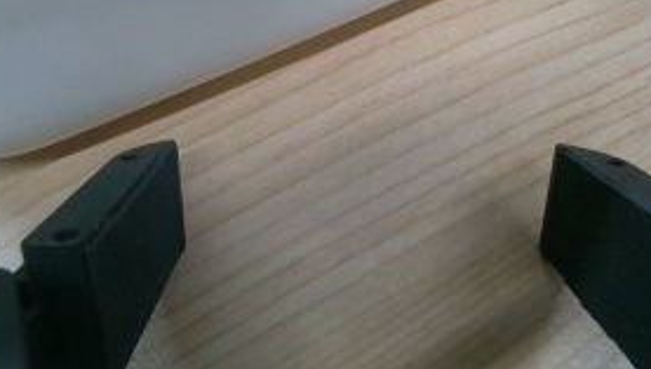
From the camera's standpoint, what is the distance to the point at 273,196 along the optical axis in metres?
0.11

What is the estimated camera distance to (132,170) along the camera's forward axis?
79 mm

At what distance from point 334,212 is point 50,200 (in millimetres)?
61

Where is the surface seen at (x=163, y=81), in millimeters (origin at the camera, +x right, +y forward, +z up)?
(-33, 102, 21)

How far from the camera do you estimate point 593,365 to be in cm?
9.9

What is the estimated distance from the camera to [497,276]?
105 mm

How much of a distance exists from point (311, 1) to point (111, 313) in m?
0.07

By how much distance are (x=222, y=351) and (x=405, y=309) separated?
0.04 m

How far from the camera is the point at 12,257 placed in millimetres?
103

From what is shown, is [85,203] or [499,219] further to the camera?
[499,219]

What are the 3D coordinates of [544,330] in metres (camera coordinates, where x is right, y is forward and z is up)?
(0.042, 0.101, -0.028)

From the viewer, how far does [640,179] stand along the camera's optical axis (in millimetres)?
77

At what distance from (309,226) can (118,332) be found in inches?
1.89

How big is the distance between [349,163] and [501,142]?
0.118 feet

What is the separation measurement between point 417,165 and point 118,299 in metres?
0.07

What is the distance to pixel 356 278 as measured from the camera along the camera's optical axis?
0.342 feet

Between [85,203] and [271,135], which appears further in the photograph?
[271,135]

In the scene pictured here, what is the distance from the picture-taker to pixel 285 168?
11.4 centimetres

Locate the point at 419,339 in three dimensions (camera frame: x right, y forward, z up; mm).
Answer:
(18, 100, -29)

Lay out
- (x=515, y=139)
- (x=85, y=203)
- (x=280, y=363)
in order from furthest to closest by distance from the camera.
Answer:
(x=515, y=139) → (x=280, y=363) → (x=85, y=203)

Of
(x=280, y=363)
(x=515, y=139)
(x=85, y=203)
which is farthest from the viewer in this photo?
(x=515, y=139)

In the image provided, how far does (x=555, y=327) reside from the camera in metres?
0.10
